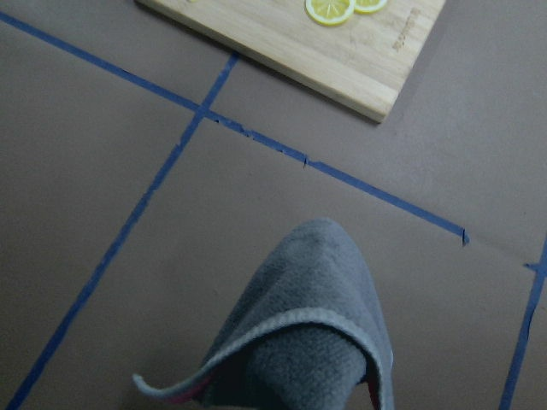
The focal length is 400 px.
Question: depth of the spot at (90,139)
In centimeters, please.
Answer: 41.1

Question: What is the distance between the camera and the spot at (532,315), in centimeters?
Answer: 39.2

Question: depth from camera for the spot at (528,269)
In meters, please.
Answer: 0.406

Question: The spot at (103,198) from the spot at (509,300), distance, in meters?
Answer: 0.419

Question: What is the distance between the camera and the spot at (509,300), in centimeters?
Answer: 39.5

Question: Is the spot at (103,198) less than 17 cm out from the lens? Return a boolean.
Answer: False

